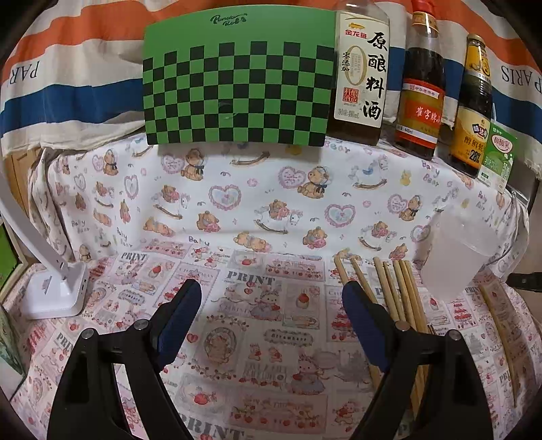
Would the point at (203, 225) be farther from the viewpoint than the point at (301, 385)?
Yes.
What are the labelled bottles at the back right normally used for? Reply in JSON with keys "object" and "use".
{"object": "labelled bottles", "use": "storing and pouring liquids"}
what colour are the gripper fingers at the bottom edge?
The gripper fingers are black.
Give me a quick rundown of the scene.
A surface is draped with a white cloth printed with cartoon bears and hearts, and a striped cloth hangs behind it. Several bottles and a checkered board stand along the back, with thin wooden sticks and a white container on the right. Two gripper fingers poke in from the bottom edge.
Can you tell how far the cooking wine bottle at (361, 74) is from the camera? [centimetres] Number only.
16.3
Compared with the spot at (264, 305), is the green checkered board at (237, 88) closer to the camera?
Yes.
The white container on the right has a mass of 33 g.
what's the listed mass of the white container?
33 g
